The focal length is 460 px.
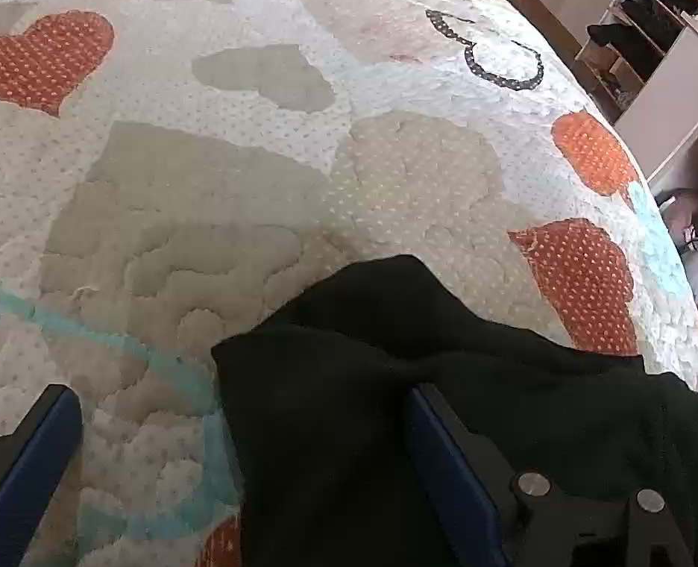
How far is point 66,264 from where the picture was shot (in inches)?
4.76

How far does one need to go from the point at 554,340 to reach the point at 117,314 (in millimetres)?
165

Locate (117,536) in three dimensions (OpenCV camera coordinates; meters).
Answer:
(-0.054, 0.065, 0.092)

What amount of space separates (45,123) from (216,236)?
0.286 feet

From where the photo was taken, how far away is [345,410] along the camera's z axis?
11.6 centimetres

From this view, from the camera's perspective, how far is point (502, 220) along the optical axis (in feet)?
0.658

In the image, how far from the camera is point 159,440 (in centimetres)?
10.9

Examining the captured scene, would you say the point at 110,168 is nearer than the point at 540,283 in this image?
Yes

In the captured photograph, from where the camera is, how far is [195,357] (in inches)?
4.87

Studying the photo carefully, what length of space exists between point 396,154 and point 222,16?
0.128 m

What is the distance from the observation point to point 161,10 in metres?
0.204

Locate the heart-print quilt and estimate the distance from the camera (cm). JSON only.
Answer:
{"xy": [151, 165], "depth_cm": 15.1}

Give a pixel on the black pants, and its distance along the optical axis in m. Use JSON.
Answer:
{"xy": [350, 472], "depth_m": 0.113}

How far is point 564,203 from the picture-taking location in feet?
0.744

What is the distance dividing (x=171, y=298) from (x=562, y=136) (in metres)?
0.254

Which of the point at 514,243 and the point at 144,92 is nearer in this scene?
the point at 144,92

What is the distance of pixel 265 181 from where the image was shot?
16.6 cm

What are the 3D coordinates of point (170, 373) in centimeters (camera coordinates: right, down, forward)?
(-4.9, 2.5, 11.9)
